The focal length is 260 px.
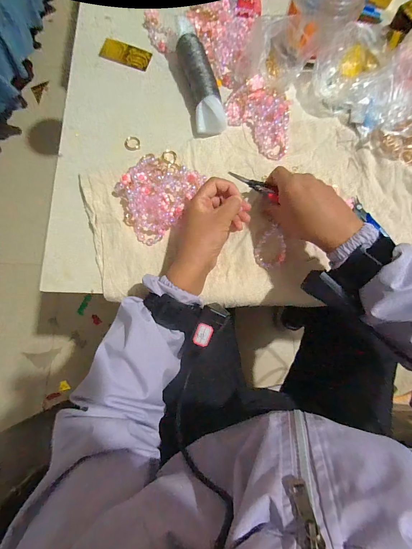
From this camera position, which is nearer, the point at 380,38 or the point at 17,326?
the point at 380,38

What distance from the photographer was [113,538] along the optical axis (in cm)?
15.9

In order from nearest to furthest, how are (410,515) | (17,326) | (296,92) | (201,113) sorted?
(410,515), (201,113), (296,92), (17,326)

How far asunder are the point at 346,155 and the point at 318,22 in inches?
7.58

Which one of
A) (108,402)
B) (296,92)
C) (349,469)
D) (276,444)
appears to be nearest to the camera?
(349,469)

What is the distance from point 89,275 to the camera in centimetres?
37.0

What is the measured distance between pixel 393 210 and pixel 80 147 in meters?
0.50

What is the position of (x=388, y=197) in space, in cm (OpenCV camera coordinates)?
(29.2, -12.2, 41.6)

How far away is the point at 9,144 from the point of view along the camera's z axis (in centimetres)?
92.0

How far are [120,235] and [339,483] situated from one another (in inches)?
13.81

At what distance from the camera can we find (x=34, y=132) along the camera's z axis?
0.97m

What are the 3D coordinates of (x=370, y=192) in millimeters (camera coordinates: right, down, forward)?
(263, -131, 416)

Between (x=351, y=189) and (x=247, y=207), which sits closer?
(x=247, y=207)

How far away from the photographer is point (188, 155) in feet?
1.34

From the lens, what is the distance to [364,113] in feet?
1.37

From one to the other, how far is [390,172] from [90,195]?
470 millimetres

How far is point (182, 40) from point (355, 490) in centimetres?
56.3

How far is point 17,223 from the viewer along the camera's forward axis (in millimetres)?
870

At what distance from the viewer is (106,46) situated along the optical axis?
44.0cm

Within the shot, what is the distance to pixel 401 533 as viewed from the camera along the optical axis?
12.8cm

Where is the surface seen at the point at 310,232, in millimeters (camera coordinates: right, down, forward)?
(125, -50, 311)

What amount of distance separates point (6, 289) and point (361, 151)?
41.08 inches
